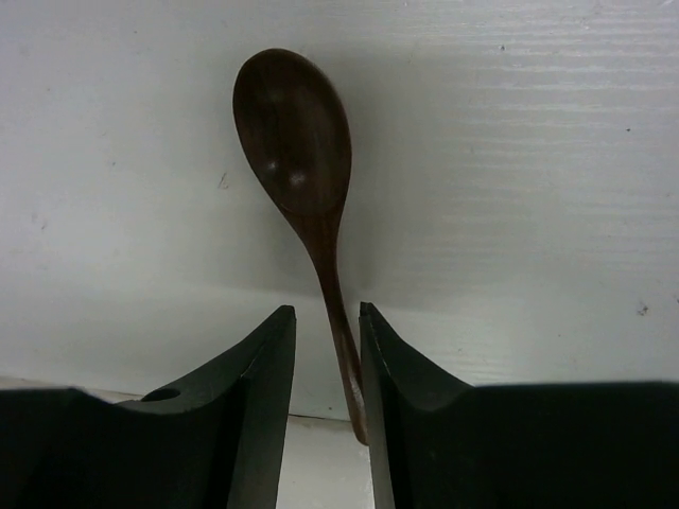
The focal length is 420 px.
### Can you tell how far pixel <578, 316> is from the camera?
5.7 inches

### From this vantage point, how far off is the dark wooden spoon at <294, 139>? If it isn't there, say unknown.
4.6 inches

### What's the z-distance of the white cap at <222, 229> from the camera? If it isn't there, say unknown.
unknown

### Estimate how far from the lens pixel <447, 16> is.
4.2 inches

